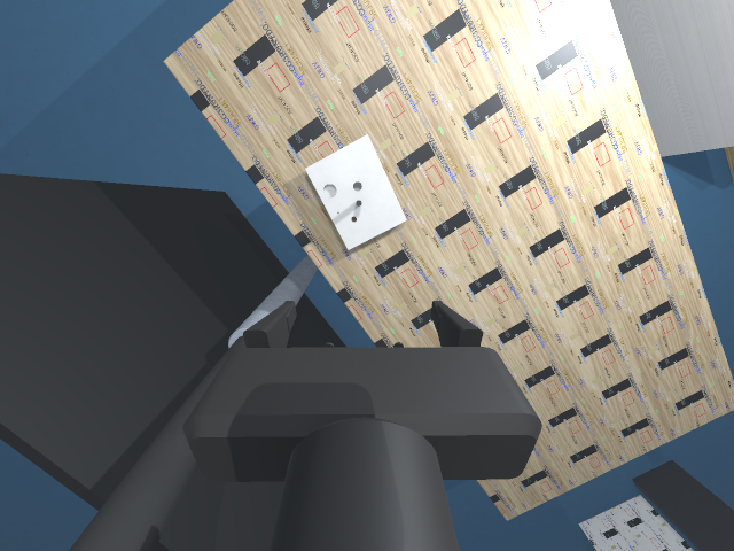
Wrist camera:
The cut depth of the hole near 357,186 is 0.017 meters.
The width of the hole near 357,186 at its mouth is 0.017 meters.
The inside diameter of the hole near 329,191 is 0.026 meters.
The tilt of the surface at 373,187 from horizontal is 0 deg.
